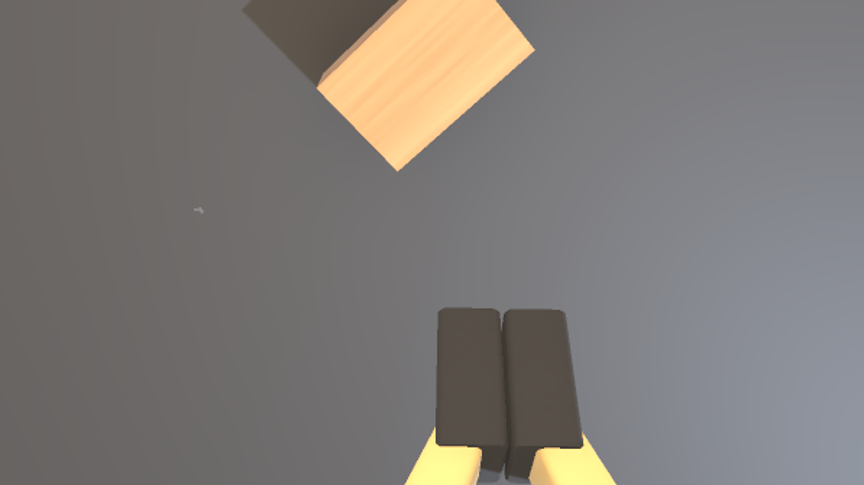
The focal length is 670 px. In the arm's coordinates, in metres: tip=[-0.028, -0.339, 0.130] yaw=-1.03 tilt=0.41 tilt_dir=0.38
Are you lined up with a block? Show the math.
Block: pixel (424, 61)
Spot straight below the gripper: (453, 159)
Gap right in the picture ≈ -0.011 m
Gap up in the picture ≈ 0.034 m
Picture right, in the arm's axes = (cos(yaw), sin(yaw)) = (cos(-1.03), sin(-1.03)) = (0.515, -0.857)
Picture up, in the arm's axes = (-sin(yaw), cos(yaw)) = (0.857, 0.515)
Move = gap right × picture right + gap up × picture up = -0.011 × (0.515, -0.857) + 0.034 × (0.857, 0.515) = (0.023, 0.027) m
Goal = tip + move = (-0.028, -0.339) + (0.023, 0.027) = (-0.005, -0.312) m
Length of the move = √(0.023² + 0.027²) = 0.035 m
Lined up (within 0.02 m)? 0.035 ≥ 0.02, so no
